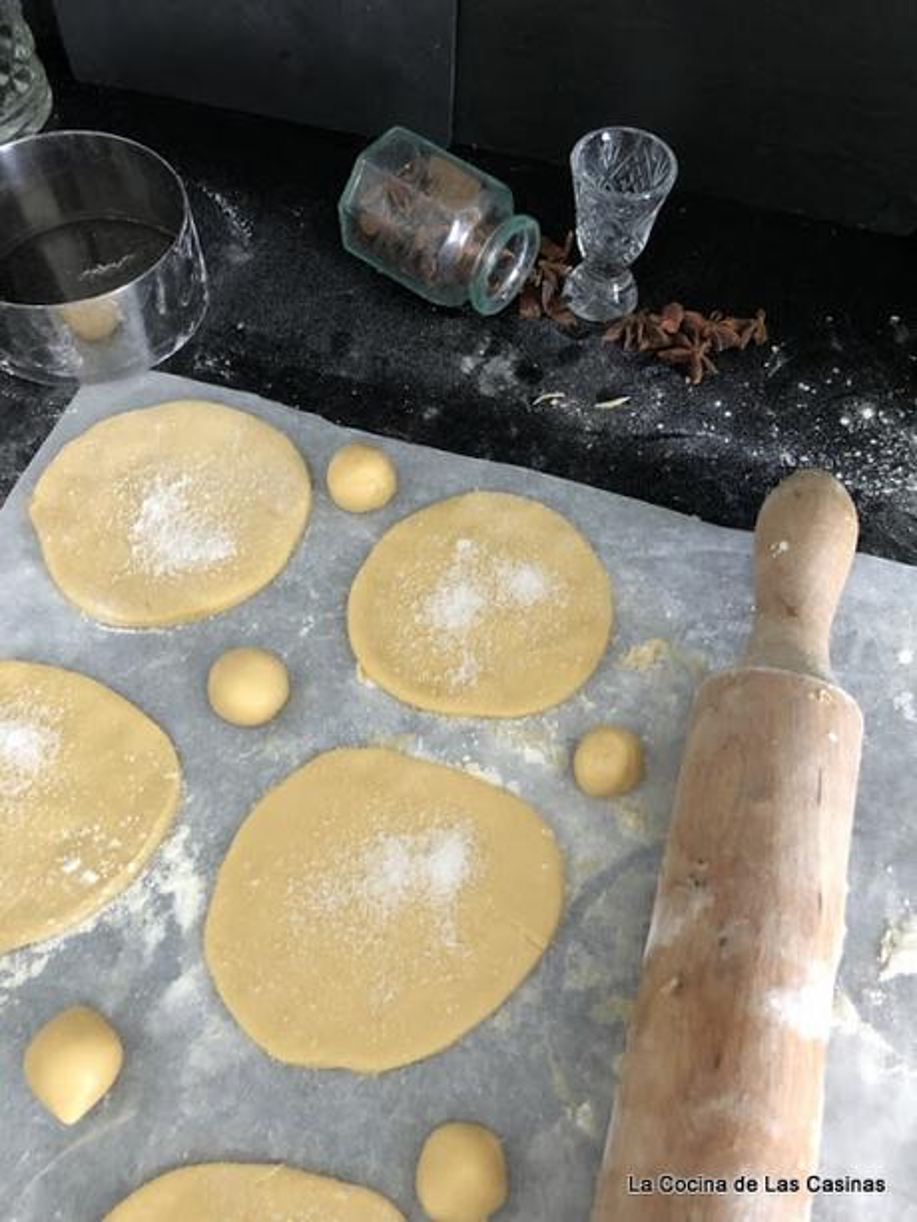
required jaw opening for the wooden rolling pin at pixel (x=748, y=904) (cm):
5.6
physical length of the small glass goblet (cm):
8.1
the glass bottle at pixel (x=437, y=224) width estimate (cm):
5.7
